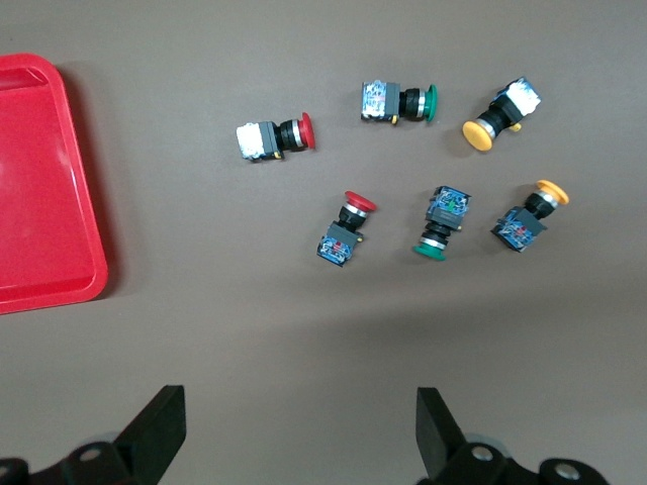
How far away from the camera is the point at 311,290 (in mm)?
463

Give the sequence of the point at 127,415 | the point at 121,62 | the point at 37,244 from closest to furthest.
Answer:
the point at 121,62, the point at 37,244, the point at 127,415

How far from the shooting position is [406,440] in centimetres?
49.2

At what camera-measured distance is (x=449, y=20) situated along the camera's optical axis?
16.44 inches

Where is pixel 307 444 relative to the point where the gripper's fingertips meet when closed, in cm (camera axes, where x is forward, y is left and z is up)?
(32.8, 1.3, -18.7)

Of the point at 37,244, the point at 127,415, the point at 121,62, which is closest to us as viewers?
the point at 121,62

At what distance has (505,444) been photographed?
49.3 cm

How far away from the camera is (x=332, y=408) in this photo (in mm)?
485

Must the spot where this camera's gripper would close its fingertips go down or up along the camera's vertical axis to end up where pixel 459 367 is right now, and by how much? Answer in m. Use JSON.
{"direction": "down", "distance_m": 0.085}

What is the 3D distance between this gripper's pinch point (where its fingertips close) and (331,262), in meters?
0.273

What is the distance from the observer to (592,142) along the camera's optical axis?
43.7cm

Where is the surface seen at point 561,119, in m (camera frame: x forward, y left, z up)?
(0.434, -0.262, 0.142)

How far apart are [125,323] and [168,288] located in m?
0.069

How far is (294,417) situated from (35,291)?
0.336 metres

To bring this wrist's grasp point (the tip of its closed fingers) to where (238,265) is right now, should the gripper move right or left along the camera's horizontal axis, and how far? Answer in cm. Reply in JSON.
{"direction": "left", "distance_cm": 9.3}

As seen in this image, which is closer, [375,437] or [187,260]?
[187,260]

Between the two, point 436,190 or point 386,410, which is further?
point 386,410

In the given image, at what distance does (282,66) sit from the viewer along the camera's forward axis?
0.425 meters

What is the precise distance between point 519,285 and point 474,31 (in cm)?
29.0

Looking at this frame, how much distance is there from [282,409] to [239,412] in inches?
2.14

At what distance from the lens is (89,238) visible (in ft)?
1.386

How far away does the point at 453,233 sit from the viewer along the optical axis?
454mm

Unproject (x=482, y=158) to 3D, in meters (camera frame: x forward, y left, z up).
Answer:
(0.441, -0.176, 0.100)

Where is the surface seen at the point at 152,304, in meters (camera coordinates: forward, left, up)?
(0.464, 0.208, -0.069)

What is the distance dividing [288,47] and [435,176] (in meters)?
0.214

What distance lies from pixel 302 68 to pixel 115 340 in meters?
0.386

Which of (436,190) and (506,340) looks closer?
(436,190)
